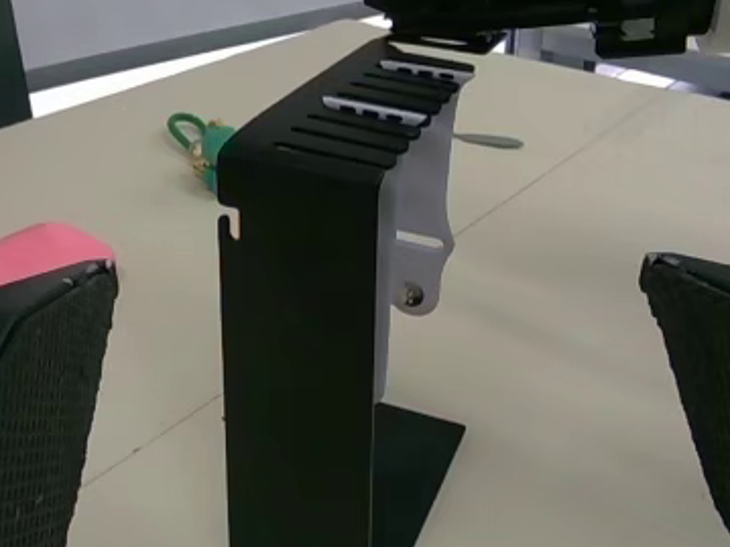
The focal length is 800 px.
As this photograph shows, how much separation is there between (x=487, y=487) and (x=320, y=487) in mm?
117

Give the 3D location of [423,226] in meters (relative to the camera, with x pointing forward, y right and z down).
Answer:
(0.264, 0.019, -0.015)

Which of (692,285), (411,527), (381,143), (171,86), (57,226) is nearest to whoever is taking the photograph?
(692,285)

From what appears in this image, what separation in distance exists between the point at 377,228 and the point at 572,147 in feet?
1.557

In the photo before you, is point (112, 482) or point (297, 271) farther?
point (112, 482)

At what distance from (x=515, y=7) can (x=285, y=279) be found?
0.361ft

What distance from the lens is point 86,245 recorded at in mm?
448

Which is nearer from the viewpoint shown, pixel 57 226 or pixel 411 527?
pixel 411 527

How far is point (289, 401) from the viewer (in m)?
0.228

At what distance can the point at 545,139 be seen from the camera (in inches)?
25.29

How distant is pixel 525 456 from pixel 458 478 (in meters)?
0.032

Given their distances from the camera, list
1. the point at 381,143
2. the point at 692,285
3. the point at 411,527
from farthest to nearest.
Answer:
the point at 411,527, the point at 381,143, the point at 692,285

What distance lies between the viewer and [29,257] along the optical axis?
43.7cm

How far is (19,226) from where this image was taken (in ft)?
1.671

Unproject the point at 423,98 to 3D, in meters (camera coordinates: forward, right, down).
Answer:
(0.225, 0.016, -0.050)

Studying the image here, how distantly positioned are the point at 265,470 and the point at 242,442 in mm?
11

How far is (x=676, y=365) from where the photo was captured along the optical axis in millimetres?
97

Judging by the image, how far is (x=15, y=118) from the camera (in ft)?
2.609

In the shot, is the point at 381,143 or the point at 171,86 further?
the point at 171,86

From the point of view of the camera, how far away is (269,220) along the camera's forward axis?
0.202 m

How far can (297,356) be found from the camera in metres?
0.220

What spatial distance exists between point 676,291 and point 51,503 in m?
0.071

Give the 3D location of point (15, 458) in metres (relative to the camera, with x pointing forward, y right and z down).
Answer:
(0.071, -0.031, 0.017)
